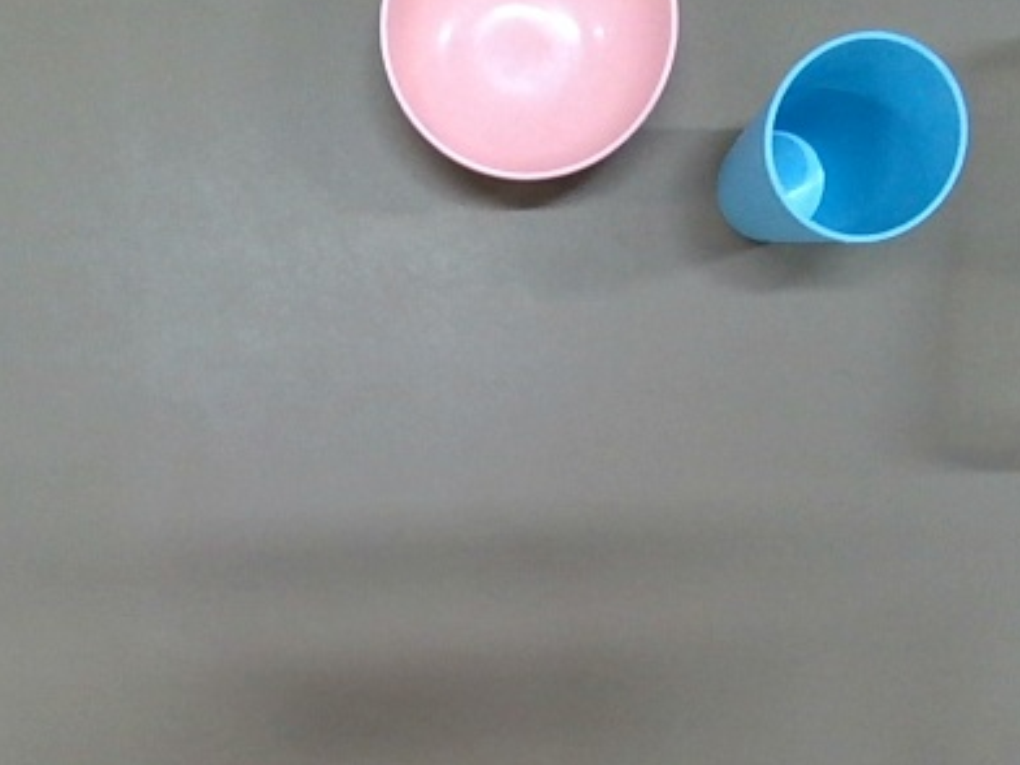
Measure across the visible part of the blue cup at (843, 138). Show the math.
Physical span ≈ 9.1 cm
Edge pixels: (843, 37), (843, 243)
Apparent span = 243 - 37 = 206 px
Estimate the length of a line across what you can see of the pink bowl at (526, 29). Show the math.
Physical span ≈ 13.6 cm
Edge pixels: (381, 37), (675, 37)
Apparent span = 675 - 381 = 294 px
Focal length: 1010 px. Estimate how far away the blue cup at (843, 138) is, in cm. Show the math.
Depth = focal length · physical span / apparent span = 1010 · 9.1 / 206 = 44.6 cm
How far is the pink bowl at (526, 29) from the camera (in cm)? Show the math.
Depth = focal length · physical span / apparent span = 1010 · 13.6 / 294 = 46.7 cm
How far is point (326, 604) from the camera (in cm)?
55.2
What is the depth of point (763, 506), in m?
0.542
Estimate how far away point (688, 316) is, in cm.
53.0
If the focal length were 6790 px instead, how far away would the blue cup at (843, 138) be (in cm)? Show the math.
Depth = focal length · physical span / apparent span = 6790 · 9.1 / 206 = 299.9 cm
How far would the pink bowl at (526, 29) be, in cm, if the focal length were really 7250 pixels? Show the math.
Depth = focal length · physical span / apparent span = 7250 · 13.6 / 294 = 335.4 cm
